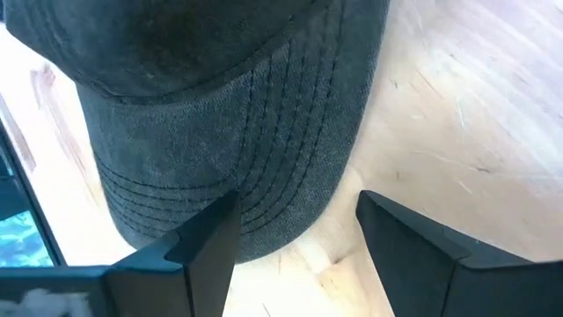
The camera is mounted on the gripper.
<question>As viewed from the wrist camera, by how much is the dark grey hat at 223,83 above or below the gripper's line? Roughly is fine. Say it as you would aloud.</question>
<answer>Forty-five millimetres up.</answer>
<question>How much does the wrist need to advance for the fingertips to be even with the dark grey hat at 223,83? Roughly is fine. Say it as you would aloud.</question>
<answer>Twelve millimetres.</answer>
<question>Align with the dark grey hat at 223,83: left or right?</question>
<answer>Left.</answer>
